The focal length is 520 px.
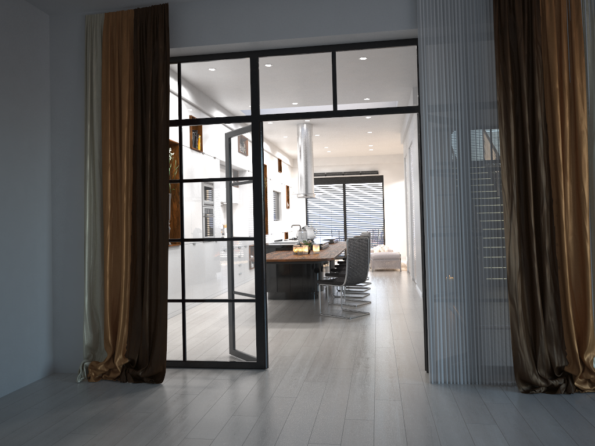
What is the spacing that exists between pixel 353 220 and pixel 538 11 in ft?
44.1

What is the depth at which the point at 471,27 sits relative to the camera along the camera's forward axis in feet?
12.7

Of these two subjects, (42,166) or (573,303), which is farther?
(42,166)

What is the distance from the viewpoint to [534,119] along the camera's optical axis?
12.3ft

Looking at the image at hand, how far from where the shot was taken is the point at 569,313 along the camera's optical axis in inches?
141

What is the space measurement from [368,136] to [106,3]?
924 cm

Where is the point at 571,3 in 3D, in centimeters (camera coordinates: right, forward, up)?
(199, 375, 150)

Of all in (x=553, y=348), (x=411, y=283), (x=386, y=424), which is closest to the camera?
(x=386, y=424)

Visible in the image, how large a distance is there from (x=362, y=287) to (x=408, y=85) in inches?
233

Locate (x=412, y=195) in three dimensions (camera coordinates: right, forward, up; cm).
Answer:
(227, 1013, 27)

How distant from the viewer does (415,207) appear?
919 centimetres

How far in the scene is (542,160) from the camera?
12.2 ft

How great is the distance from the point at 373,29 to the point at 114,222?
102 inches

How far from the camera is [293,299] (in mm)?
8242

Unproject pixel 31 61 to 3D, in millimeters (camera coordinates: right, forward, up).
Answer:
(-2179, 4213, 1209)

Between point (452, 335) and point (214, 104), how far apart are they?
106 inches

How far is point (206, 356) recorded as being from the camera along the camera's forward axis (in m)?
4.41

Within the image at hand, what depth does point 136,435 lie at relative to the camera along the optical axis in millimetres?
3018

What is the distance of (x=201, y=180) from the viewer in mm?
4447

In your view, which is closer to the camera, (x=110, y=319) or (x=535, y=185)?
(x=535, y=185)

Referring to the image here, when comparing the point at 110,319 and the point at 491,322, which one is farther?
the point at 110,319

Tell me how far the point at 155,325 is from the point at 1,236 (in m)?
1.32

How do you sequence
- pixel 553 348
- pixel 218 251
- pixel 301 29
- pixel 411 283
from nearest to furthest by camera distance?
pixel 553 348 → pixel 301 29 → pixel 218 251 → pixel 411 283
